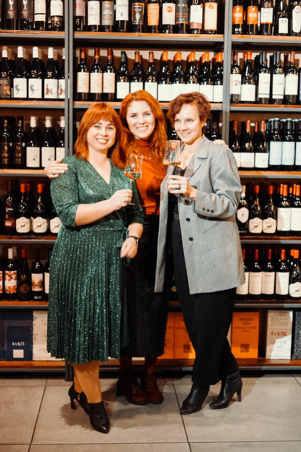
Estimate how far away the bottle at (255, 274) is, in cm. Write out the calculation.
Edge pixels: (256, 249), (254, 299)
Physical size ~ 31.4 cm
Size in the image = sqrt((256 - 254)**2 + (299 - 249)**2) = 50 px
Focal length ~ 630 px
Distance from the camera = focal length * physical size / size in the image = 630 * 31.4 / 50 = 395.6 cm
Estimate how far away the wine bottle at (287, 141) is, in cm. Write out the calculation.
Edge pixels: (288, 118), (287, 170)
Physical size ~ 31.9 cm
Size in the image = sqrt((288 - 287)**2 + (170 - 118)**2) = 52 px
Distance from the camera = focal length * physical size / size in the image = 630 * 31.9 / 52 = 386.5 cm
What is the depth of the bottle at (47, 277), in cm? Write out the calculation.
Edge pixels: (49, 248), (45, 300)
Physical size ~ 31.3 cm
Size in the image = sqrt((49 - 45)**2 + (300 - 248)**2) = 52 px
Distance from the camera = focal length * physical size / size in the image = 630 * 31.3 / 52 = 379.2 cm
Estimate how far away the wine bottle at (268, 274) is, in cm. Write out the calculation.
Edge pixels: (269, 249), (267, 299)
Physical size ~ 30.9 cm
Size in the image = sqrt((269 - 267)**2 + (299 - 249)**2) = 50 px
Distance from the camera = focal length * physical size / size in the image = 630 * 30.9 / 50 = 389.3 cm
